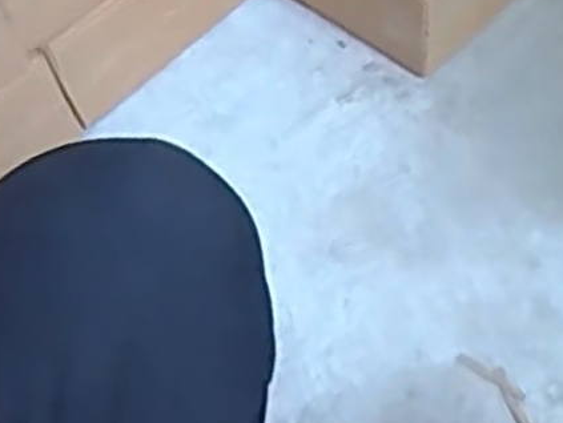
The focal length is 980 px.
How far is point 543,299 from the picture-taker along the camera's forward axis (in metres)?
0.864

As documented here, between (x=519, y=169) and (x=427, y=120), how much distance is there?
11.0 cm

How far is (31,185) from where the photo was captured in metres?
0.429

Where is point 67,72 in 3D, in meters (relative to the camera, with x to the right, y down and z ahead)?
(-0.206, -0.135, 0.968)

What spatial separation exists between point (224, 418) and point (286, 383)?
17.25 inches

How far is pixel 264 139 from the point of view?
99.3cm

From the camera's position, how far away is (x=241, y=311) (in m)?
0.424

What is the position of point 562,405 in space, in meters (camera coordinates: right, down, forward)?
(0.235, 0.163, 0.808)

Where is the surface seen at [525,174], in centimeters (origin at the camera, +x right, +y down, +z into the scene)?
(23.8, -3.5, 93.4)

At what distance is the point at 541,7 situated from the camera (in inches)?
41.04

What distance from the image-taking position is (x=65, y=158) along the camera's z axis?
0.436m

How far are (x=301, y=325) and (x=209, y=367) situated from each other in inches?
18.91

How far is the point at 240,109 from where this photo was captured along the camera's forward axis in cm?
101.2

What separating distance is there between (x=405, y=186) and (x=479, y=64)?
0.167 meters

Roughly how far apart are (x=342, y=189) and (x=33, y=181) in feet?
1.809

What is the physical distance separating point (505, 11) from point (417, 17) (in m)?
0.134

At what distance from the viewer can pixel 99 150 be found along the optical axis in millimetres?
437

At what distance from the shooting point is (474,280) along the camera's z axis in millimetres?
885
